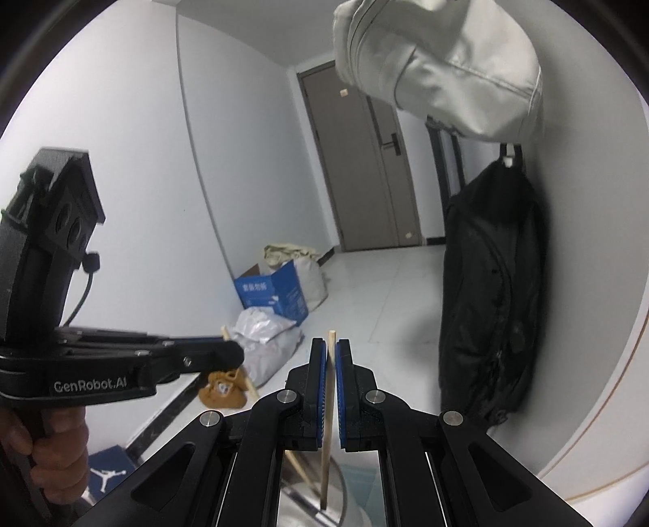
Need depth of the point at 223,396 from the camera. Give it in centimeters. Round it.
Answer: 92
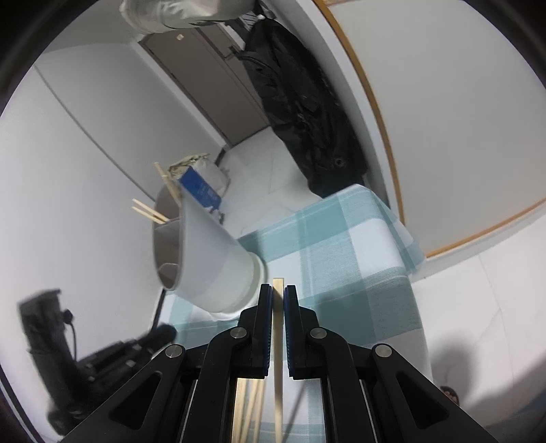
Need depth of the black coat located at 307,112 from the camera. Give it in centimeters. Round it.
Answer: 34
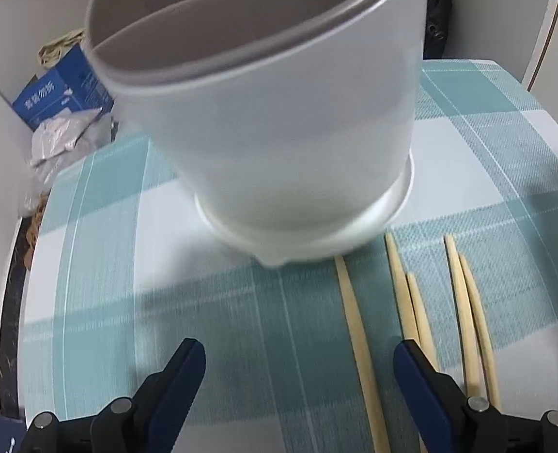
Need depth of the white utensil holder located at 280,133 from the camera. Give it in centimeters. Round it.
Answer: 7
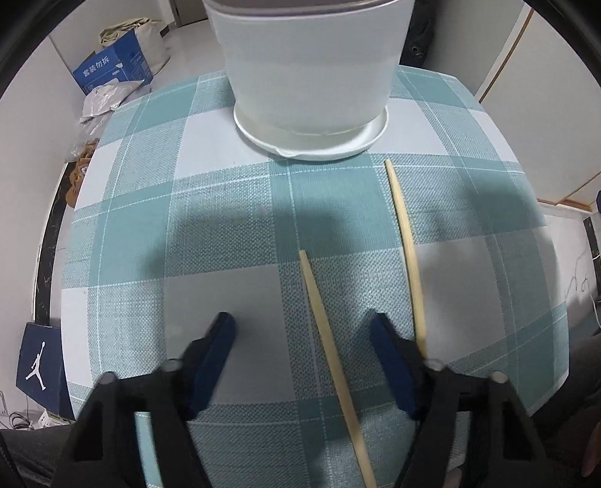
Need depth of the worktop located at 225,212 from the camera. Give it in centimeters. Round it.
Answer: 15
